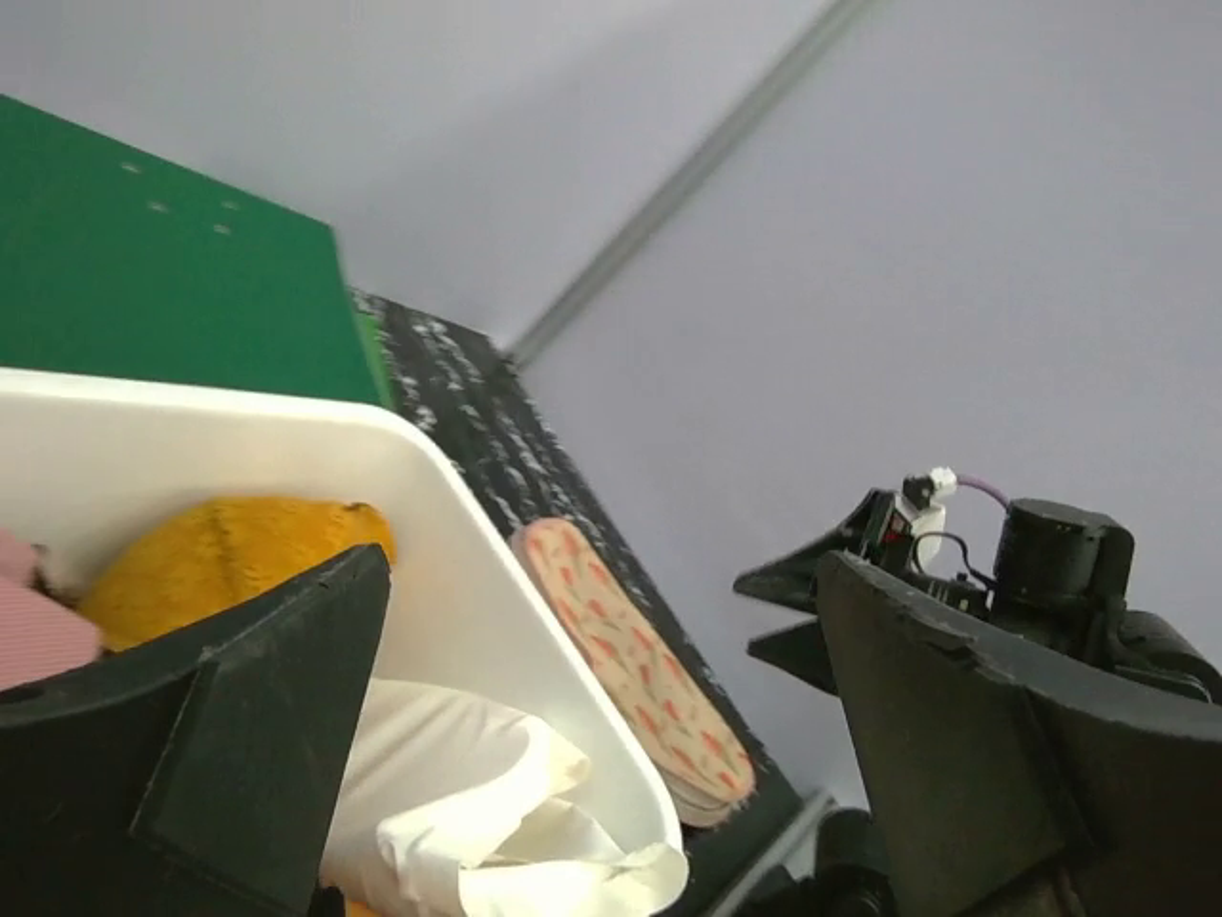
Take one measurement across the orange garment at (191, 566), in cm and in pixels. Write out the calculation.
Real size ≈ 12.8 cm
Endpoints: (77, 603), (372, 510)
Size in the image = √((372 - 77)² + (603 - 510)²) = 309 px
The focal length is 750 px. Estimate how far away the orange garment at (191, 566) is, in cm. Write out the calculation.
Distance from the camera = focal length · real size / size in the image = 750 · 12.8 / 309 = 31.1 cm
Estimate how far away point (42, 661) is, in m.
0.237
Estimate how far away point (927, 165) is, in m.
0.852
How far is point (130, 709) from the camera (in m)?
0.070
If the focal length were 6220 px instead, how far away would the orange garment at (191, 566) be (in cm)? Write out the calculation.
Distance from the camera = focal length · real size / size in the image = 6220 · 12.8 / 309 = 257.7 cm
